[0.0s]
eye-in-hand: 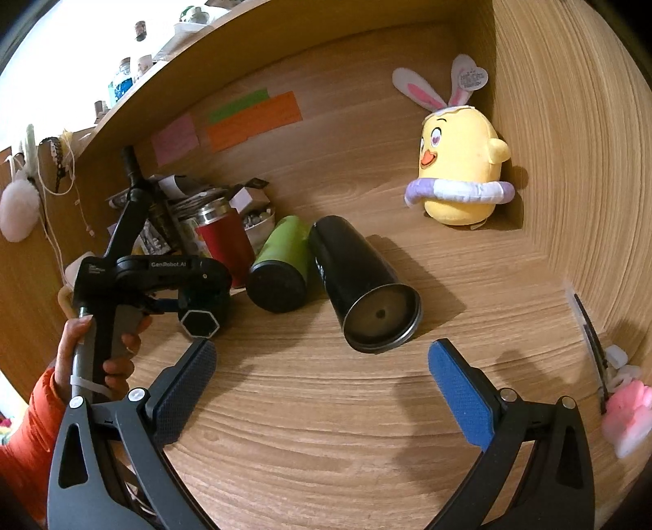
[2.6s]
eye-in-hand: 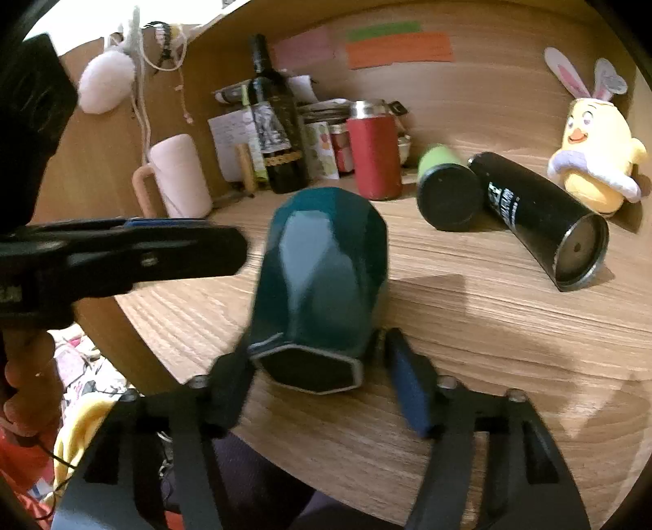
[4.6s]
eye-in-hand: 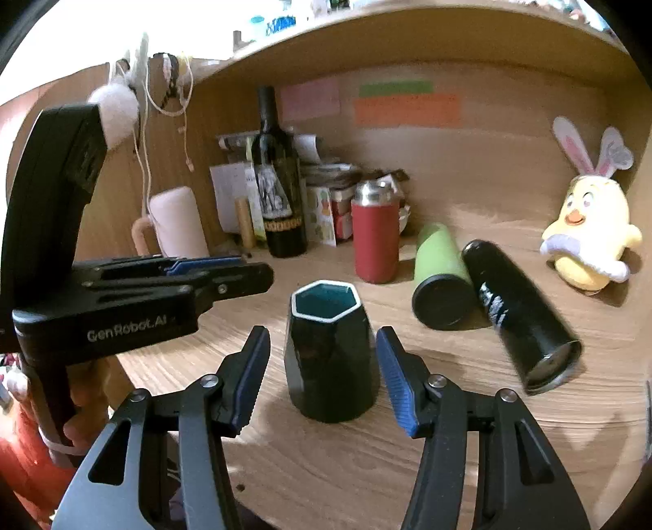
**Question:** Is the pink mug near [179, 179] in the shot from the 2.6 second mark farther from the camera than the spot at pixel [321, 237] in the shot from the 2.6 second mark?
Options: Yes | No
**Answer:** Yes

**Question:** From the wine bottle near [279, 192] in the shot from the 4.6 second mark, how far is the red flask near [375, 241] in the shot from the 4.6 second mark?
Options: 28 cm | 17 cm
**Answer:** 17 cm

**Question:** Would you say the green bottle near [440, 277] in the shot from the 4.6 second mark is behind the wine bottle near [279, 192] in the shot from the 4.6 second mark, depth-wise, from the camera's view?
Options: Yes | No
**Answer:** No

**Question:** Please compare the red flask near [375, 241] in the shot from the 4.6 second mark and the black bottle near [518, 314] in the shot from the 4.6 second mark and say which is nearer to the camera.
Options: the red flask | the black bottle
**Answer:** the black bottle

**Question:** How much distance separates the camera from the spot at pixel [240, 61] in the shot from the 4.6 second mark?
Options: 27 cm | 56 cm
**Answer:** 27 cm

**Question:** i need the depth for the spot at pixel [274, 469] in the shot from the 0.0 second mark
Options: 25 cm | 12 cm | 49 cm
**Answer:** 12 cm

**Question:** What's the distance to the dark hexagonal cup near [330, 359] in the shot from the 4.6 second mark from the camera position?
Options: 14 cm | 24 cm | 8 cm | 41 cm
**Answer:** 14 cm

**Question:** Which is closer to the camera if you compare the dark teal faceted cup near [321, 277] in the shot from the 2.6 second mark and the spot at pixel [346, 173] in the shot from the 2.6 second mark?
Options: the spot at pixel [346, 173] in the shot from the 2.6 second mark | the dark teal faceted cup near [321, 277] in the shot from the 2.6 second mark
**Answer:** the dark teal faceted cup near [321, 277] in the shot from the 2.6 second mark

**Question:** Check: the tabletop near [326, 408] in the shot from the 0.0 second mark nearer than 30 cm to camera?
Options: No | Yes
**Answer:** Yes

